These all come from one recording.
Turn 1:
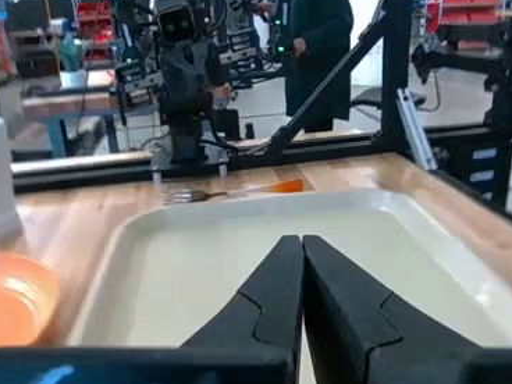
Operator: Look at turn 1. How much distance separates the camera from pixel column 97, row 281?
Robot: 41.1 cm or so.
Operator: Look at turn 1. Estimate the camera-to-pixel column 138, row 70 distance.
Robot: 57.5 cm.
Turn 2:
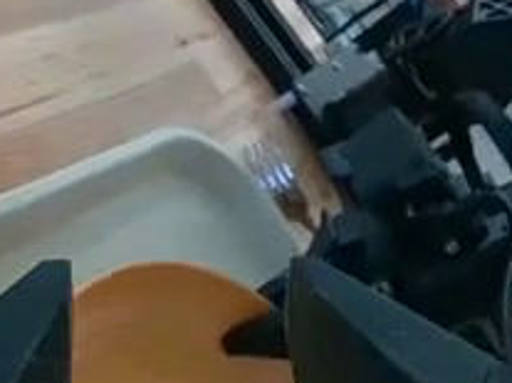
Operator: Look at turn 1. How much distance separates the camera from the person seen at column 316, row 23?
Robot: Somewhere near 178.4 cm.
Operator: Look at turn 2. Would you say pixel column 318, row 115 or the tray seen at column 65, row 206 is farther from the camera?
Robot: I think pixel column 318, row 115.
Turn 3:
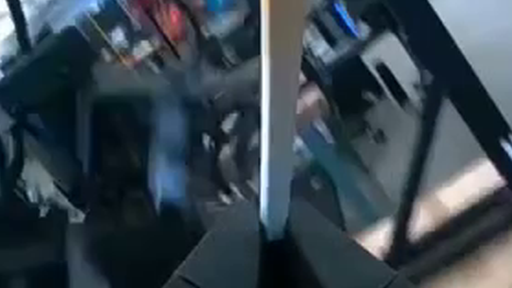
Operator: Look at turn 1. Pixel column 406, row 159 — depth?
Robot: Depth: 76.1 cm.
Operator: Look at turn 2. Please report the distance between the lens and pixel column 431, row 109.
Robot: The depth is 66.0 cm.
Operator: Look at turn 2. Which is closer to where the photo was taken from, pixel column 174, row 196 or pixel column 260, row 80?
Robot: That's pixel column 174, row 196.
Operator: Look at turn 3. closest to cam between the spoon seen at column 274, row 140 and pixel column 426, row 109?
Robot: The spoon seen at column 274, row 140 is closer.
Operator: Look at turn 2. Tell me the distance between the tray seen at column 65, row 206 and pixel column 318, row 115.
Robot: Roughly 33.5 cm in a straight line.
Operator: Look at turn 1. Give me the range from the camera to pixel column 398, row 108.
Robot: 76.7 cm or so.
